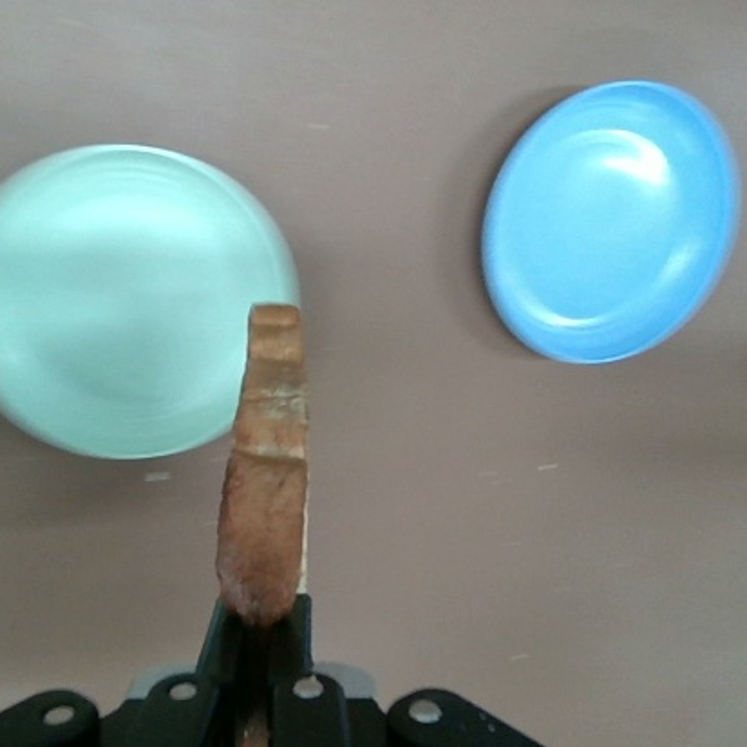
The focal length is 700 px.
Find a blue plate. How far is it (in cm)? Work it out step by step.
Position in the image: (612, 216)
Edges: (550, 355), (672, 87)
Size in pixels = sqrt((672 - 550)**2 + (355 - 87)**2) = 294 px
True size ~ 20.2 cm
Depth = focal length * true size / size in pixels = 700 * 20.2 / 294 = 48.1 cm
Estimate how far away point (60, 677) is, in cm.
53.6
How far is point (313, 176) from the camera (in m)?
0.46
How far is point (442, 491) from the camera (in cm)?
56.2
